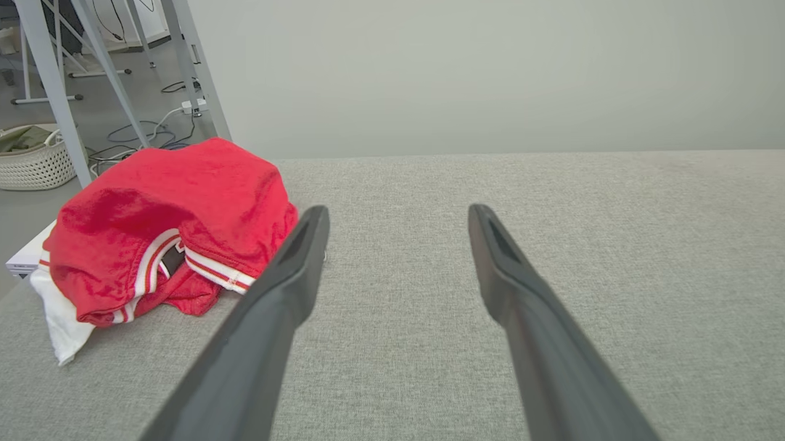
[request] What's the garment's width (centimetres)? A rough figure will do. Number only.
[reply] 13
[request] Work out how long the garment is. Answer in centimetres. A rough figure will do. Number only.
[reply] 23
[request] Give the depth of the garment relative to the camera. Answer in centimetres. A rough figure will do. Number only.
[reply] 28
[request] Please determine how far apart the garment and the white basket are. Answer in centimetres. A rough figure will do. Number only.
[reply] 118
